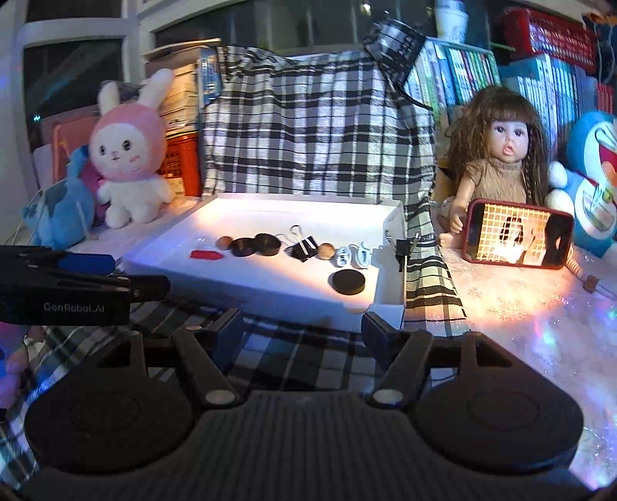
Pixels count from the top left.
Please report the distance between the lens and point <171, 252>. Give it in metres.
Point <171, 252> lies at roughly 0.359 m from the camera.
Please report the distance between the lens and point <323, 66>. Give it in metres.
Point <323, 66> lies at roughly 0.412 m from the camera.
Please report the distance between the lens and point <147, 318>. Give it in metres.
Point <147, 318> lies at roughly 0.246 m from the camera.
